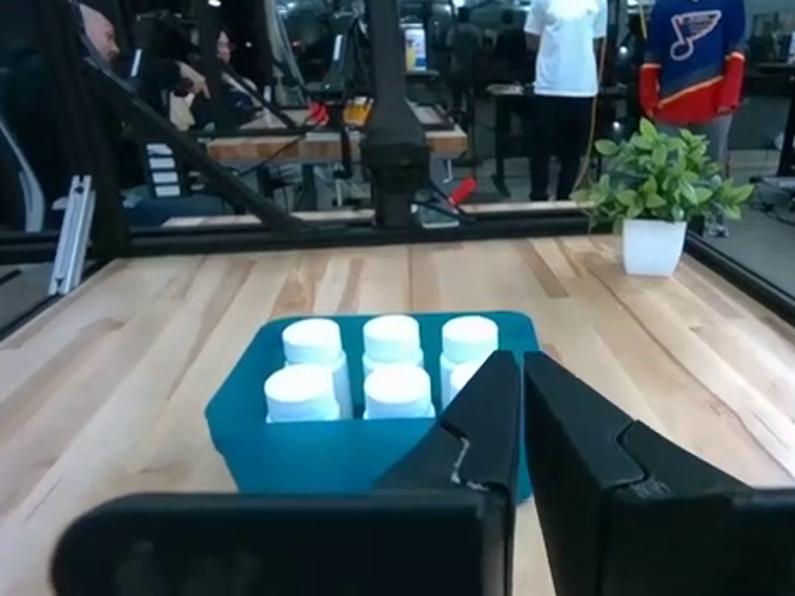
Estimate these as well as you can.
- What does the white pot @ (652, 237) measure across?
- In reality, the white pot @ (652, 237) is 6.2 centimetres wide.
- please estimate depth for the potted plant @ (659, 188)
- The z-distance from the camera to the potted plant @ (659, 188) is 58.2 centimetres.
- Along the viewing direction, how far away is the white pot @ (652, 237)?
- Seen from the camera, the white pot @ (652, 237) lies at a depth of 60.5 centimetres.
